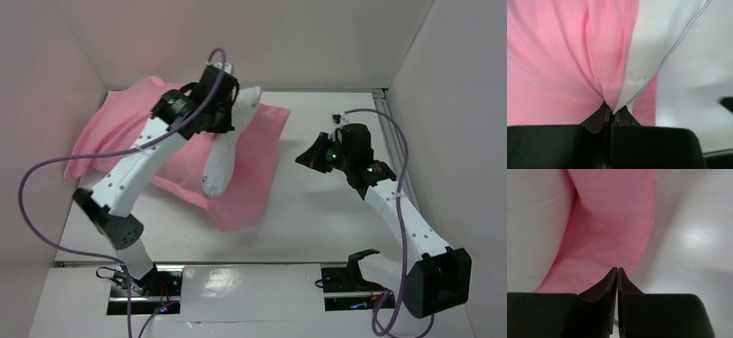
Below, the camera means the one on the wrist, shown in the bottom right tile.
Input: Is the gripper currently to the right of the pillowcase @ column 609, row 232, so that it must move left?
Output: Yes
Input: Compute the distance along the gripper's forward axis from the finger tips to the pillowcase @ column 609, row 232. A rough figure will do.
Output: 0.17 meters
